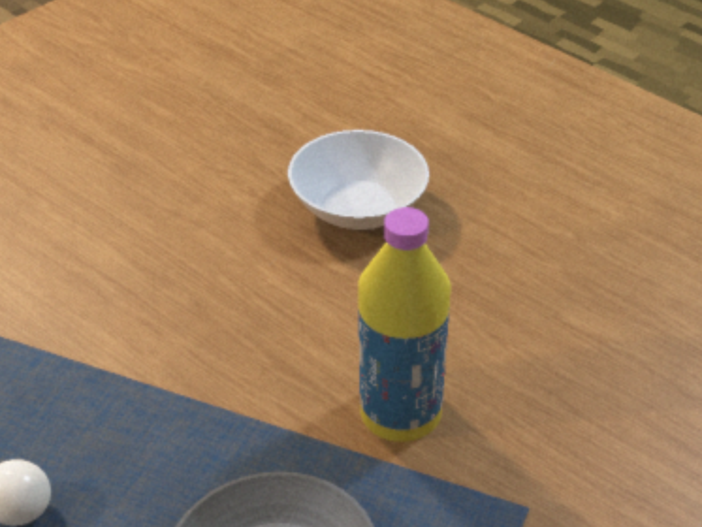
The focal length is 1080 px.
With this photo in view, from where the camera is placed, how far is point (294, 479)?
0.803 metres

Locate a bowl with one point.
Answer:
(358, 177)

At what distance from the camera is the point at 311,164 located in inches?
42.59

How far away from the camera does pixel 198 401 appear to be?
2.918 feet

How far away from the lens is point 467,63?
49.84 inches

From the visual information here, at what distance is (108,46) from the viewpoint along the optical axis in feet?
4.225

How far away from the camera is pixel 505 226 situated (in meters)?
1.052

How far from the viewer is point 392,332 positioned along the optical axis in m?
0.774

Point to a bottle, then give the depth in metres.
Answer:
[403,332], 0.772 metres
